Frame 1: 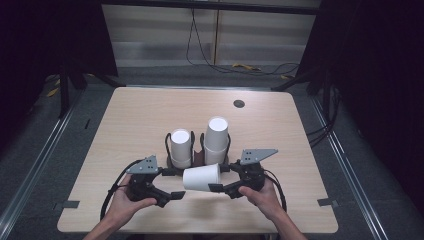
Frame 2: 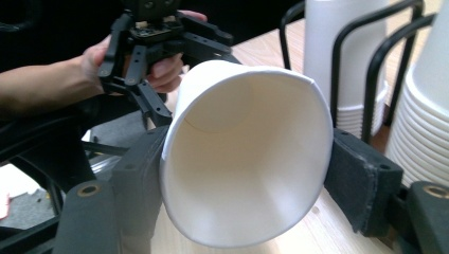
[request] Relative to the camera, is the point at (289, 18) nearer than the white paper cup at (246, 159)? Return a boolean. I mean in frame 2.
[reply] false
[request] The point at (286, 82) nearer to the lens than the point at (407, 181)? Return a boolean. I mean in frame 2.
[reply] true
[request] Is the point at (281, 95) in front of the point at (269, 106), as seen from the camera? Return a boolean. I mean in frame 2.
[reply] true
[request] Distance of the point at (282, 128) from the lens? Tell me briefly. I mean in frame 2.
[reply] The camera is separated from the point at (282, 128) by 123mm.
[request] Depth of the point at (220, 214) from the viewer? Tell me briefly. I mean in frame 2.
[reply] From the lens, the point at (220, 214) is about 100mm away.
